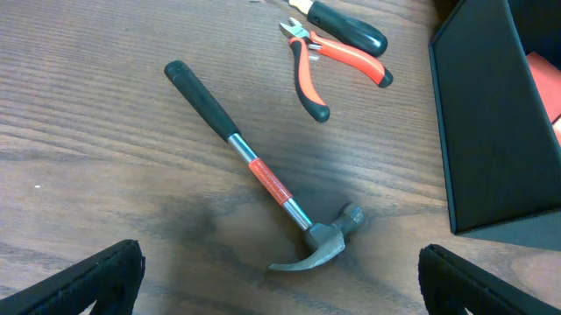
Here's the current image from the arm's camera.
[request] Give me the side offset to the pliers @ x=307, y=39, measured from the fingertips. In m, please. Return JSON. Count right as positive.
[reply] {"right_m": 0.021}
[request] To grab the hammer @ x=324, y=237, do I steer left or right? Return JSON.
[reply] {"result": "right"}
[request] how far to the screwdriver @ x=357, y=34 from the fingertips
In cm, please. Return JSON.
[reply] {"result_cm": 21.2}
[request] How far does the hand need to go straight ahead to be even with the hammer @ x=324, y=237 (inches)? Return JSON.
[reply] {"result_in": 2.3}
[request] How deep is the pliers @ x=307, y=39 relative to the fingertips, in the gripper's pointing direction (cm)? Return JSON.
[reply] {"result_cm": 19.2}
